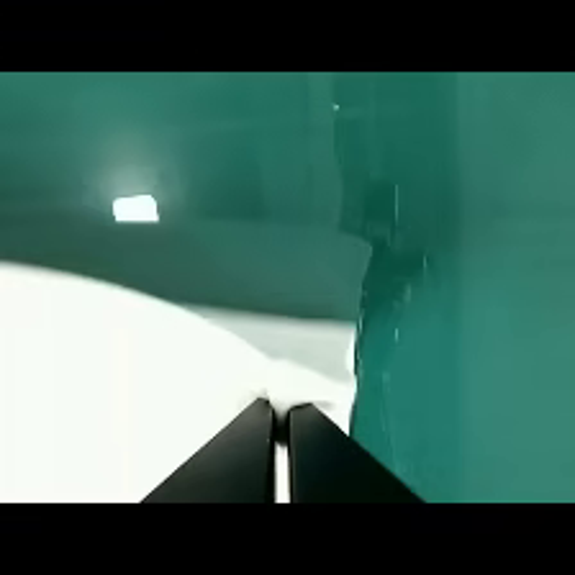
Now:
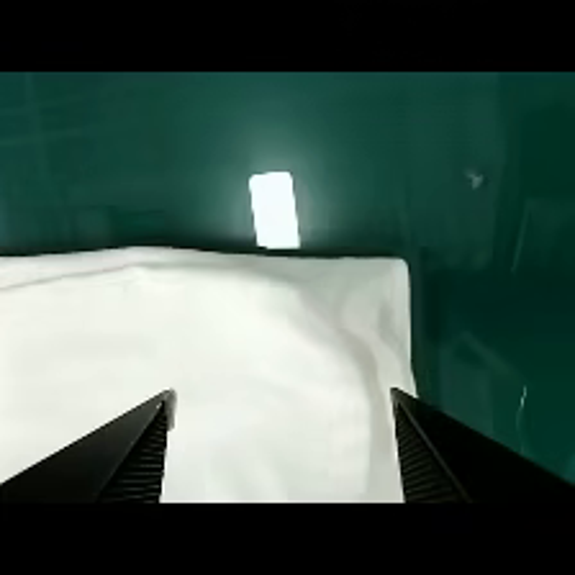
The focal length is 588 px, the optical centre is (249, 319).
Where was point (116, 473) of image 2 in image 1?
on the gripper
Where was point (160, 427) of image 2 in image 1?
on the gripper
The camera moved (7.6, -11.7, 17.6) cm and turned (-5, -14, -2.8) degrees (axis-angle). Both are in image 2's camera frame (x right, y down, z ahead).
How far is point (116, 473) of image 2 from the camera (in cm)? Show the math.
Match in image 1: it moves with the camera, so can't triangulate
Depth by eye: about 12.7 cm
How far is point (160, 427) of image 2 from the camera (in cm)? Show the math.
Match in image 1: it moves with the camera, so can't triangulate
Depth by eye: about 15.5 cm
